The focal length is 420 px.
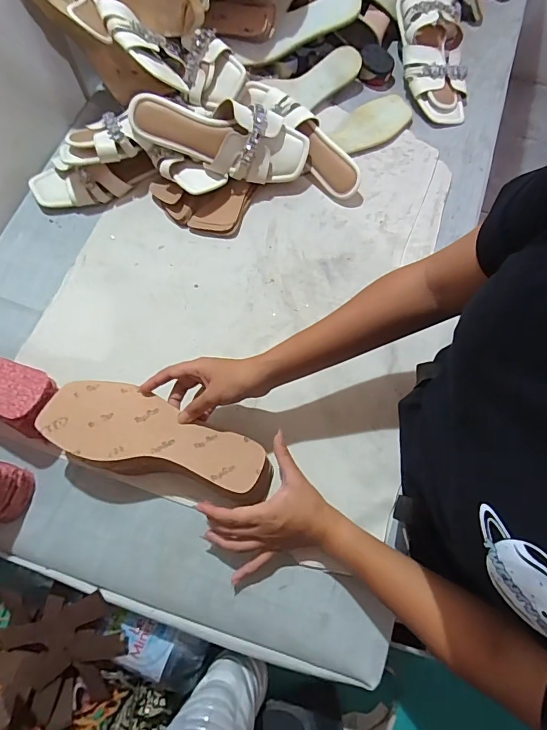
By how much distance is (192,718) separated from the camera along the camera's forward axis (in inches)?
15.83

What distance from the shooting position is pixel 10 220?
68.0cm

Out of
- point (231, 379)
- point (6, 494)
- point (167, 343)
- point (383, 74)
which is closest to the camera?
point (231, 379)

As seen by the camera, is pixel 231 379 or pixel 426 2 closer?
pixel 231 379

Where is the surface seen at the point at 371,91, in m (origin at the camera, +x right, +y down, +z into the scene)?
(0.173, -0.476, 0.691)

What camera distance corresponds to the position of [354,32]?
2.210 feet

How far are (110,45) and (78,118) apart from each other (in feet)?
0.655

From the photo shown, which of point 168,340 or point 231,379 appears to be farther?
point 168,340

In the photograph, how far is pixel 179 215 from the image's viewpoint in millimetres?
645

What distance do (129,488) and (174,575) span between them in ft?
0.378

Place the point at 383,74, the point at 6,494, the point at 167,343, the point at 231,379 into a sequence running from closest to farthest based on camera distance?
1. the point at 231,379
2. the point at 6,494
3. the point at 167,343
4. the point at 383,74

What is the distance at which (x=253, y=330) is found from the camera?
58.4 centimetres

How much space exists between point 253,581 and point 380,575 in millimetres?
157

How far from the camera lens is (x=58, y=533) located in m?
0.534

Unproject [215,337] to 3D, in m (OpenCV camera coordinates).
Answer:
(-0.077, -0.040, 0.590)

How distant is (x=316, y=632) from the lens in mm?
460

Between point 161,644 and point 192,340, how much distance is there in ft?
1.234

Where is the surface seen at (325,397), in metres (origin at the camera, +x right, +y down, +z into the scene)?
(0.070, 0.041, 0.538)

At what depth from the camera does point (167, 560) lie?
0.502 meters

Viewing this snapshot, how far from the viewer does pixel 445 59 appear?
2.105 feet

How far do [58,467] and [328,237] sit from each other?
0.476 m

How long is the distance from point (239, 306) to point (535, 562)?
0.481 meters

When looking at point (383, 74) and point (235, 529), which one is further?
point (383, 74)
